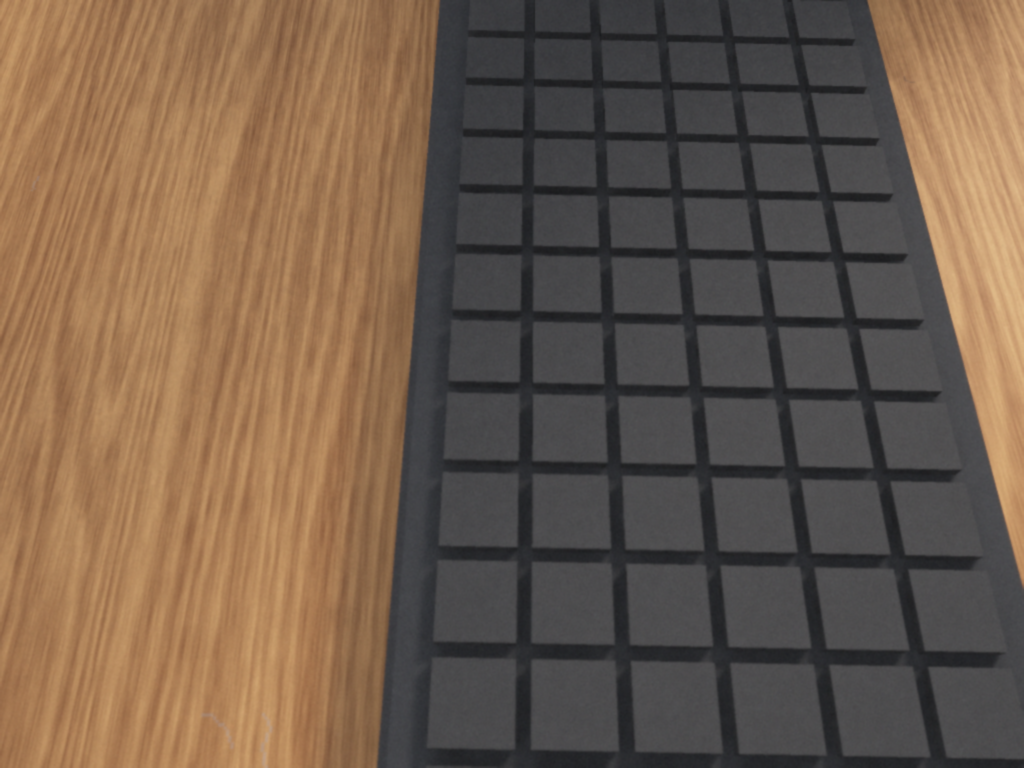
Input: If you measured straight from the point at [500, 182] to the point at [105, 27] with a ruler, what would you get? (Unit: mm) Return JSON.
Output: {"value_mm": 146}
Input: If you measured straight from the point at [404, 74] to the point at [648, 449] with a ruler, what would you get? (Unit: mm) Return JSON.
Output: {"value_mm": 146}
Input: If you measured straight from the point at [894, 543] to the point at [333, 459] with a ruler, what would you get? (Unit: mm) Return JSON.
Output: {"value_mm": 125}
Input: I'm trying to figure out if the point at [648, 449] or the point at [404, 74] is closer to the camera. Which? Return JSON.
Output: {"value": "point at [648, 449]"}
